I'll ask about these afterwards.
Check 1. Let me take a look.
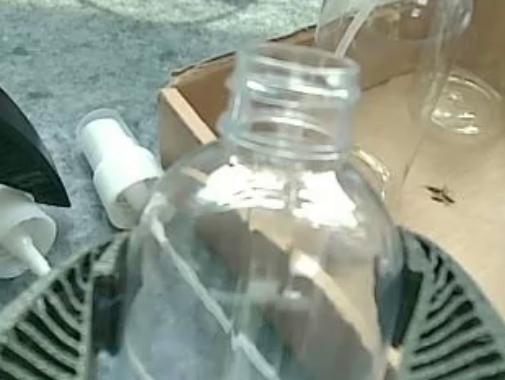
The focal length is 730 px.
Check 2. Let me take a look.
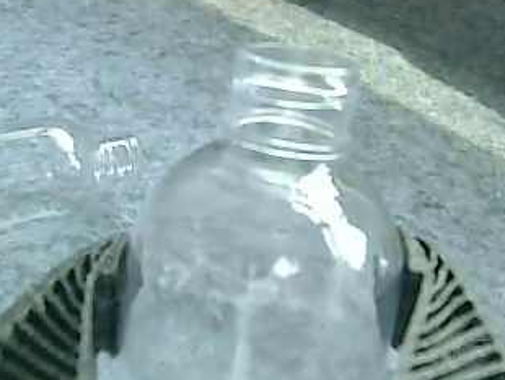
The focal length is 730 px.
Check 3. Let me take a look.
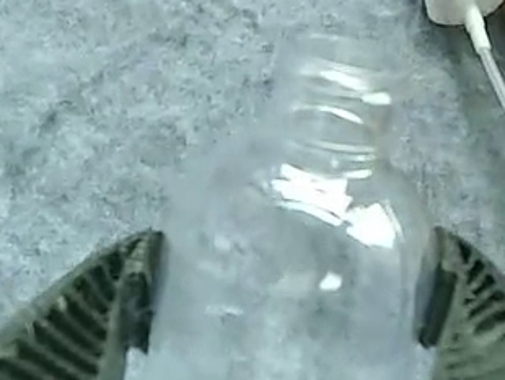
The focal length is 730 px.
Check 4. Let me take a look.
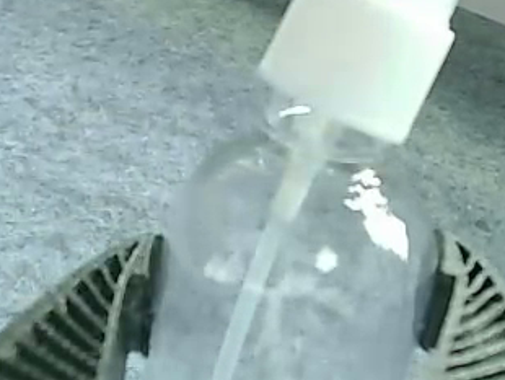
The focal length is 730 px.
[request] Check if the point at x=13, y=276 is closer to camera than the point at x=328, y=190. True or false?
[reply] False.
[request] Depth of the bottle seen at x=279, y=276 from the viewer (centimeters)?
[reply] 10 centimeters.
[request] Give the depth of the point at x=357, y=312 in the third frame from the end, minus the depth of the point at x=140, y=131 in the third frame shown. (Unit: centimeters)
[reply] -10 centimeters.
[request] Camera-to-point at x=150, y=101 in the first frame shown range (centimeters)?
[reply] 28 centimeters.
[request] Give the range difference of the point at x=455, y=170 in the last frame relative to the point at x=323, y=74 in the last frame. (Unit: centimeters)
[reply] 24 centimeters.
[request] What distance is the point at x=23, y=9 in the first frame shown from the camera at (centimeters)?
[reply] 31 centimeters.
